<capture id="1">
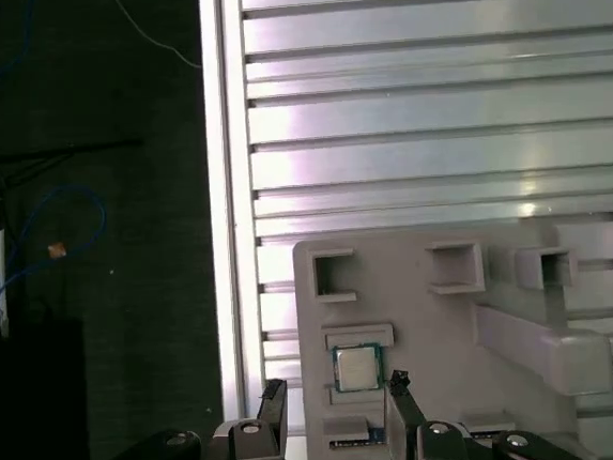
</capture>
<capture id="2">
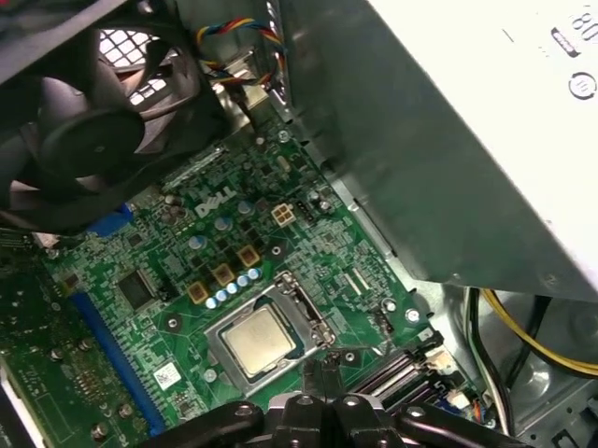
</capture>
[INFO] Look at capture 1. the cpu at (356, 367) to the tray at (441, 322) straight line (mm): 78
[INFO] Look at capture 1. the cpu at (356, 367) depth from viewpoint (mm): 332
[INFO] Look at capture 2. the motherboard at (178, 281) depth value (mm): 223
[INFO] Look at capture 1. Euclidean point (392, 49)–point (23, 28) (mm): 1420
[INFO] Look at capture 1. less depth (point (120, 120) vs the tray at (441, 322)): tray at (441, 322)
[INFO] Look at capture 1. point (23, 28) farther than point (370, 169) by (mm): 949
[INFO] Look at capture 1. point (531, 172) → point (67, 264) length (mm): 1274
